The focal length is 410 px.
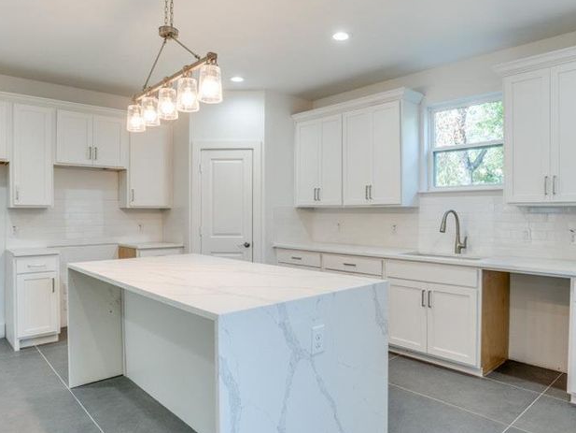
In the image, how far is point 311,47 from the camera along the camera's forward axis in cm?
357

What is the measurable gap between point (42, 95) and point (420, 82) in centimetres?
397

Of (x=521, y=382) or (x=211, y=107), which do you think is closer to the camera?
(x=521, y=382)

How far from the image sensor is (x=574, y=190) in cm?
273

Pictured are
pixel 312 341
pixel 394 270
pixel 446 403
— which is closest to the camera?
pixel 312 341

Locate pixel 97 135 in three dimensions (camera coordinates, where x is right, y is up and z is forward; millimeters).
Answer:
(-2067, 888, 4762)

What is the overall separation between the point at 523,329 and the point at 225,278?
262 centimetres

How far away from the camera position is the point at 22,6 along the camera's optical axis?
2985 millimetres

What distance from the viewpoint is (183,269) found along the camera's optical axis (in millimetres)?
2699

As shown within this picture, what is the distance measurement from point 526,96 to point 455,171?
0.99m

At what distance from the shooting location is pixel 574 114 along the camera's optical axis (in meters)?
2.74

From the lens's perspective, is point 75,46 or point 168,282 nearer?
point 168,282

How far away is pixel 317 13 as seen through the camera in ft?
9.70

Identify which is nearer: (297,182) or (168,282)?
(168,282)

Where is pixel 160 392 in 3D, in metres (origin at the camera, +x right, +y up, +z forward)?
(-0.84, -1.16, 2.81)

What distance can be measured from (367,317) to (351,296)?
17 cm

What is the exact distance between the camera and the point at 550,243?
3.12 metres

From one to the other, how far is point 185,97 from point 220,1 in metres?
0.94

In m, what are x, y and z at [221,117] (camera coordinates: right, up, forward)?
(-0.74, 1.13, 4.83)

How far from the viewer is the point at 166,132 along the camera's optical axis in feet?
17.1

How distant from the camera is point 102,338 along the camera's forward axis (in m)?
3.32

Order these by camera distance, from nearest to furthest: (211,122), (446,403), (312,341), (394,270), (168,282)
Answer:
(312,341)
(168,282)
(446,403)
(394,270)
(211,122)

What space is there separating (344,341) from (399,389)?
4.30ft
